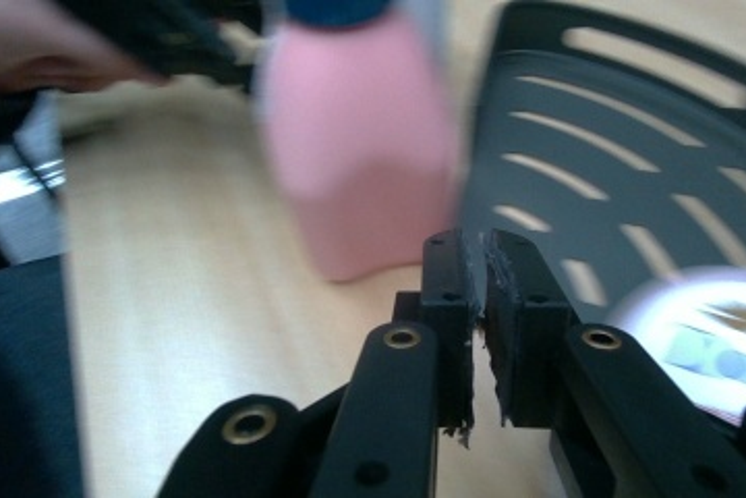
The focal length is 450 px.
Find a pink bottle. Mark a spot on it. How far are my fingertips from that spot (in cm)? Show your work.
Where the fingertips would meet: at (465, 283), depth ≈ 11.2 cm
Pink bottle: at (359, 125), depth ≈ 14.4 cm
Forward = object depth - fingertip depth = 14.4 - 11.2 = 3.2 cm
Right of the fingertips ≈ -3.1 cm
Down from the fingertips ≈ -4.8 cm
Distance = √(forward² + right² + down²) = √(3.2² + (-3.1)² + (-4.8)²) = 6.5 cm
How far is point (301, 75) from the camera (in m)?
0.138
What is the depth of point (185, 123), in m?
0.272
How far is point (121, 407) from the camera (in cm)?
17.2
